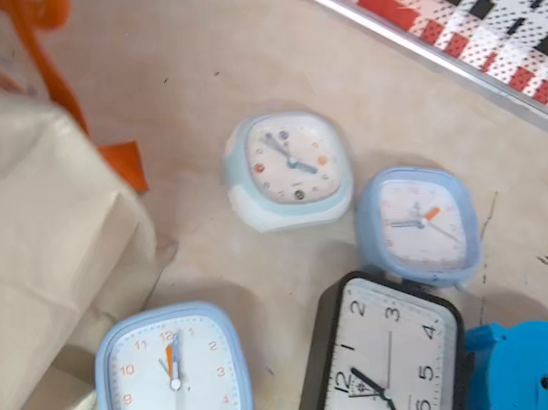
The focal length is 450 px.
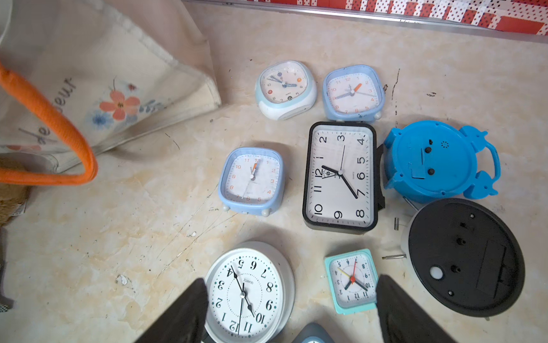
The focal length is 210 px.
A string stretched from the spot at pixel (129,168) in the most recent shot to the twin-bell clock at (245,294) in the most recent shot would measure 298 mm.
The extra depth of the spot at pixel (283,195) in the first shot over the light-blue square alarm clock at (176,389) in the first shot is 85 mm.
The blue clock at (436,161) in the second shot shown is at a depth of 277 mm.
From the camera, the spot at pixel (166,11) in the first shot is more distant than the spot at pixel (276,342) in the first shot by 109 mm.
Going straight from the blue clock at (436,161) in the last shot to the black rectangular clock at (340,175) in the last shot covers 130 mm.
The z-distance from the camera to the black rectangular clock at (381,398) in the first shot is 307 mm.
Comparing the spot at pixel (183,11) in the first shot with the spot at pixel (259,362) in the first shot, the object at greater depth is the spot at pixel (183,11) in the first shot.
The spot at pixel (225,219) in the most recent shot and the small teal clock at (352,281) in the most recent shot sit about 199 mm from each other.
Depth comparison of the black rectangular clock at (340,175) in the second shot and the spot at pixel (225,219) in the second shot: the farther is the spot at pixel (225,219) in the second shot.
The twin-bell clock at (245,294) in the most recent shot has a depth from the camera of 264 mm.
